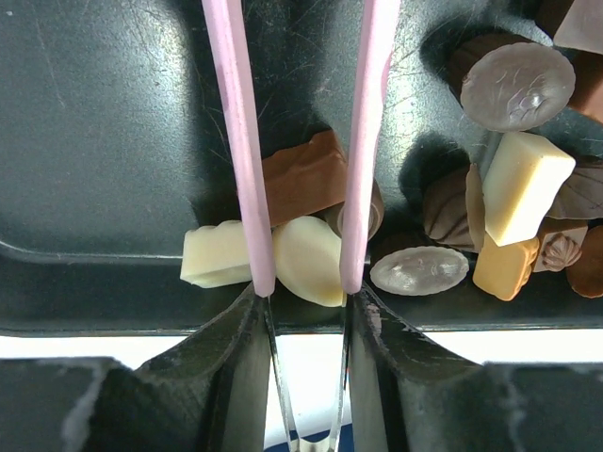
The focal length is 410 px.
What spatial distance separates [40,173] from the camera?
127 mm

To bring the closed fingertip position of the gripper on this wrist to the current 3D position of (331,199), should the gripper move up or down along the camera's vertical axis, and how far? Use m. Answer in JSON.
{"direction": "up", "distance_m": 0.027}

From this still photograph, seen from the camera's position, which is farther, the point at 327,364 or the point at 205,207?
the point at 327,364

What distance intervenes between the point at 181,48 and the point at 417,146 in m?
0.078

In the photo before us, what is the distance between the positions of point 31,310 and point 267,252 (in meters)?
0.089

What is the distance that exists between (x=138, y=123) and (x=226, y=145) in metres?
0.026

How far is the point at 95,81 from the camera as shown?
0.112 metres

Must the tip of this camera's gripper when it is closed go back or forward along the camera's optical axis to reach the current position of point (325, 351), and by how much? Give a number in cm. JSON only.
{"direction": "forward", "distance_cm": 5.4}

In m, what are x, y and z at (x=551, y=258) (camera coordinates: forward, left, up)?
(0.153, -0.097, -0.013)

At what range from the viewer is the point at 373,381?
67 millimetres

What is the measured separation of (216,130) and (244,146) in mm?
32

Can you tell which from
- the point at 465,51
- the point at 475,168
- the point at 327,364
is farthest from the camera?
the point at 327,364

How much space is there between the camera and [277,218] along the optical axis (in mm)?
121

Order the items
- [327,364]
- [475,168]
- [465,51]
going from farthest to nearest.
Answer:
[327,364]
[475,168]
[465,51]

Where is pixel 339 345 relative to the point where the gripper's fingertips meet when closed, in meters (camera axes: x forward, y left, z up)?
(0.051, -0.016, -0.040)

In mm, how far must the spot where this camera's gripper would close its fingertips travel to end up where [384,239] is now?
32

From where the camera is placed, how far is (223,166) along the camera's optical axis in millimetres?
132

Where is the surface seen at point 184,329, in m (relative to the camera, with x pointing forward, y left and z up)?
(0.146, 0.042, -0.037)

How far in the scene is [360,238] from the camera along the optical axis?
111mm

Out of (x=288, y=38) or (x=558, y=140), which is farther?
(x=558, y=140)

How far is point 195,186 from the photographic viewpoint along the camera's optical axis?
0.446ft

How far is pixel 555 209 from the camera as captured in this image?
0.440 feet

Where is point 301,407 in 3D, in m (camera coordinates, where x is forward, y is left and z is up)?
(0.237, 0.000, -0.106)

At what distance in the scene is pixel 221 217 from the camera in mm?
145

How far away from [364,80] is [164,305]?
4.17 inches

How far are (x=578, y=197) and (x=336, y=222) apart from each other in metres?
0.080

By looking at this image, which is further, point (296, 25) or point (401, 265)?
point (401, 265)
